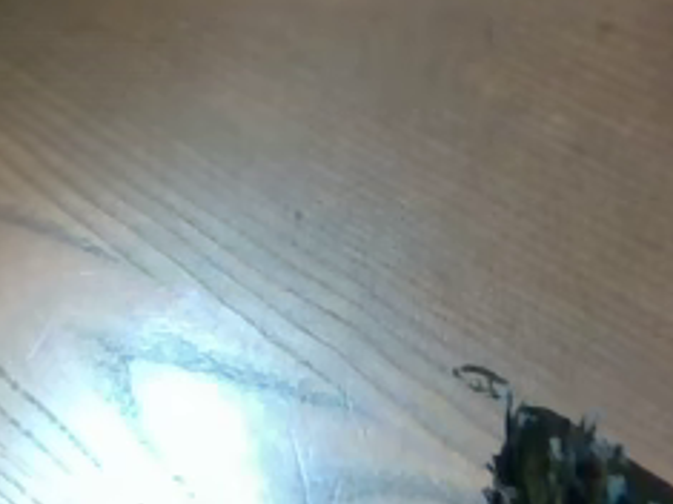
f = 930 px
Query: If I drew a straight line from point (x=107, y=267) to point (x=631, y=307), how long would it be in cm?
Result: 19.6 cm
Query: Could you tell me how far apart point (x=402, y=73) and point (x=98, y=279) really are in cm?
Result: 14.8 cm
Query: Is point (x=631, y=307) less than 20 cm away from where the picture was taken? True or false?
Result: false
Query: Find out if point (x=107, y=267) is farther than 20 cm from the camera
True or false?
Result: true
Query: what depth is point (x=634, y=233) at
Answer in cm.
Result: 35.6 cm
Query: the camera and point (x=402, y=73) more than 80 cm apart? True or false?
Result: false
